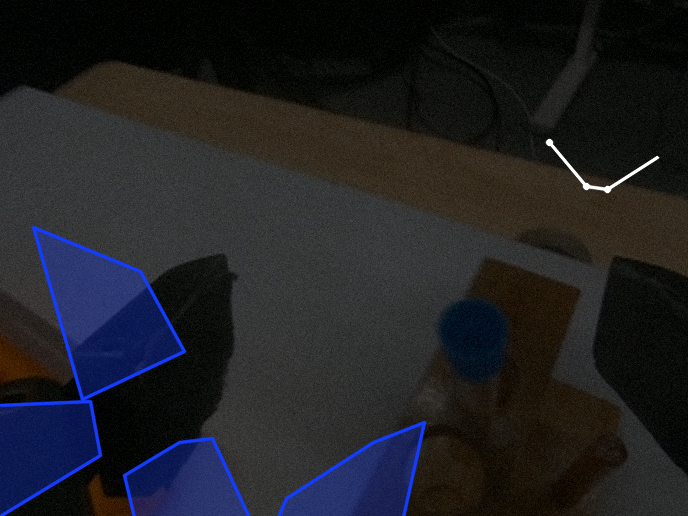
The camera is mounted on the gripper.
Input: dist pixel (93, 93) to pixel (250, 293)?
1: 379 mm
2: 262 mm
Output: 1
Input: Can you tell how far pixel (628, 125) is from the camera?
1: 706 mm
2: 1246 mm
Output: 2
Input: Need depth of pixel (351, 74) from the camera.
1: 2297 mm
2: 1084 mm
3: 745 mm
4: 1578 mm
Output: 4
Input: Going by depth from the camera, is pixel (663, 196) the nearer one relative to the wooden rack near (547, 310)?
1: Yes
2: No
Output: 2
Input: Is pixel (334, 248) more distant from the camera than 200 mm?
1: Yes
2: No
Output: 1
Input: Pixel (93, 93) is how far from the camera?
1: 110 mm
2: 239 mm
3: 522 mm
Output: 3
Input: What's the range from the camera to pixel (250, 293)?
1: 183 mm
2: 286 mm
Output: 2
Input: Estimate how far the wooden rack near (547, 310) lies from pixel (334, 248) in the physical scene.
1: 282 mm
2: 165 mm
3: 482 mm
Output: 2
